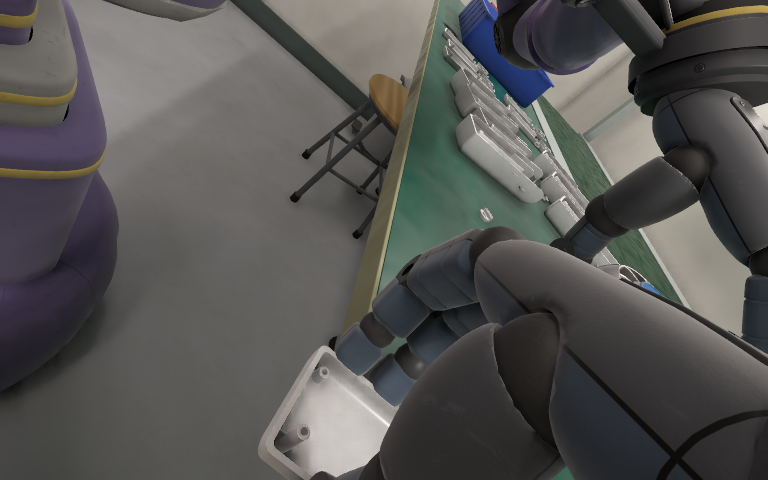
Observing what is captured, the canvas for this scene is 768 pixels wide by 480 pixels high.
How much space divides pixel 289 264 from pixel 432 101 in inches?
33.82

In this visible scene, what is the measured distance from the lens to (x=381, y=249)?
0.750 feet

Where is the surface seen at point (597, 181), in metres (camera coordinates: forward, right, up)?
(1.081, 0.572, 0.157)

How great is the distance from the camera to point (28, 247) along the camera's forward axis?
1.713 feet

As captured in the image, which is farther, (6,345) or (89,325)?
(89,325)

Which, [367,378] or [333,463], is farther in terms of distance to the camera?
[367,378]

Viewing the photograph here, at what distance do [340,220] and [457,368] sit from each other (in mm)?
1450

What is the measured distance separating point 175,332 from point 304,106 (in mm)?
1228

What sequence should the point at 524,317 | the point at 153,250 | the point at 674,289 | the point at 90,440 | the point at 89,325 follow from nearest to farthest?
the point at 524,317, the point at 90,440, the point at 89,325, the point at 674,289, the point at 153,250

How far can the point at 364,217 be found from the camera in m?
1.63

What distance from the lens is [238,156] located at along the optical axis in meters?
1.33

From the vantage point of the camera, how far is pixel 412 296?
5.81 inches

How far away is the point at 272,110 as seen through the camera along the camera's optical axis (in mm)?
1618

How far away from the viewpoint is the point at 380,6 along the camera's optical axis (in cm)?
183.6

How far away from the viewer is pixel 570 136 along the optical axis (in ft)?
4.17

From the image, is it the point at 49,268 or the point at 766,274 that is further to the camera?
the point at 49,268

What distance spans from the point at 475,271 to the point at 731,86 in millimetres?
161

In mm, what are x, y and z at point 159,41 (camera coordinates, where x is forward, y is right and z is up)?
(1392, -775, 685)

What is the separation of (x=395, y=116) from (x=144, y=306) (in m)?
0.82

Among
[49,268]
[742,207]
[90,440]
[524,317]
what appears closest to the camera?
[524,317]

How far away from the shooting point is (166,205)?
1.04 m

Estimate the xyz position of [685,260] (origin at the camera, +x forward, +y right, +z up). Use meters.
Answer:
(1.008, 0.753, -0.051)

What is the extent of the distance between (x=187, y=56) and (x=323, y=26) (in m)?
0.72
